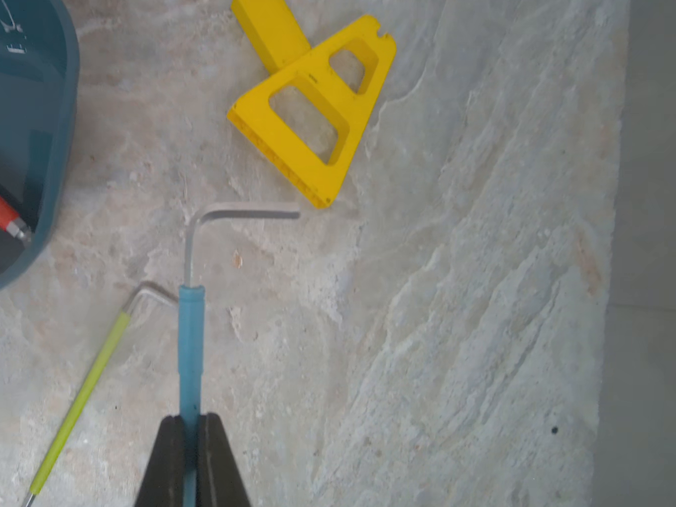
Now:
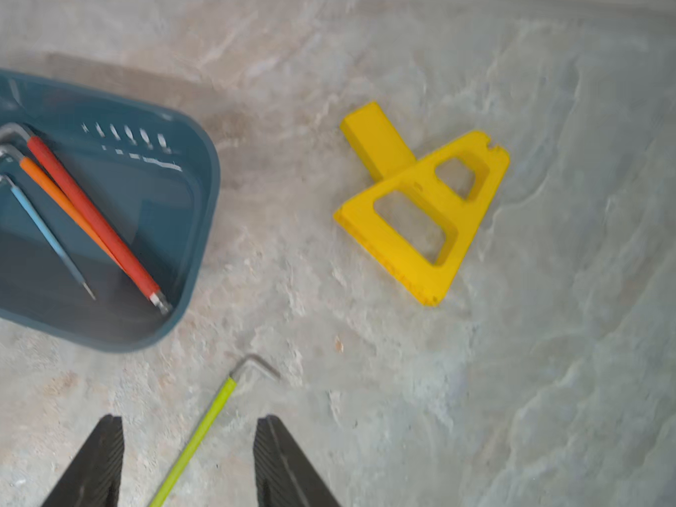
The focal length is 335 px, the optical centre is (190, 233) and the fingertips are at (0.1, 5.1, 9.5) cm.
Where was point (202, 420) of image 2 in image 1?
[94, 364]
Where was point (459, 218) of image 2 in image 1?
[350, 113]
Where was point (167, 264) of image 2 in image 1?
[28, 186]
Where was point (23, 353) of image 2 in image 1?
out of view
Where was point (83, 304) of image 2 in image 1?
out of view
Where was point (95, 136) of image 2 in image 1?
out of view
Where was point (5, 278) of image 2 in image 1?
out of view
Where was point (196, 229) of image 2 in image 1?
[58, 133]
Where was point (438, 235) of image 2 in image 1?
[330, 134]
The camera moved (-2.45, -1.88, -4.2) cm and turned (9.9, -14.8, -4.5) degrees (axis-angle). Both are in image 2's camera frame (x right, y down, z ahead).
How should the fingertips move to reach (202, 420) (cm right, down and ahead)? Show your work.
Same point in image 1: (94, 364)
Lens distortion: small
Without the rotation = (94, 364) rotated by (-9.9, 14.8, 4.5) degrees = (166, 423)
Disparity in x = 166 - 202 = -36 px
Pixels from centre = 166 - 190 = -24 px
Depth = (focal length * move right - pixels from centre * move ahead) / disparity = (335 * (-2.45) - (-24) * (-4.2)) / (-36) = (-820.75 - 100.8) / (-36) = -921.55 / (-36) = 25.6 cm
Right of the camera: about 0.9 cm
Down from the camera: about 13.3 cm
Offset = (right, down, depth) - fingertips = (0.9, 13.3, 25.6) - (0.1, 5.1, 9.5) = (0.8, 8.2, 16.1) cm
Is that point where the fingertips would close? no
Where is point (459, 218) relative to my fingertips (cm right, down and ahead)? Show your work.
Same point in image 1: (350, 113)
Lens distortion: small, but non-square pixels can throw off triangulation
Depth by eye: about 25.5 cm
Right of the camera = (x - centre x) * depth / focal length = (459 - 190) * 25.5 / 335 = 20.5 cm
Down from the camera = (y - centre y) * depth / focal length = (218 - 233) * 25.5 / 335 = -1.1 cm
Offset = (right, down, depth) - fingertips = (20.5, -1.1, 25.5) - (0.1, 5.1, 9.5) = (20.4, -6.2, 16.0) cm
Is that point where the fingertips would close? no
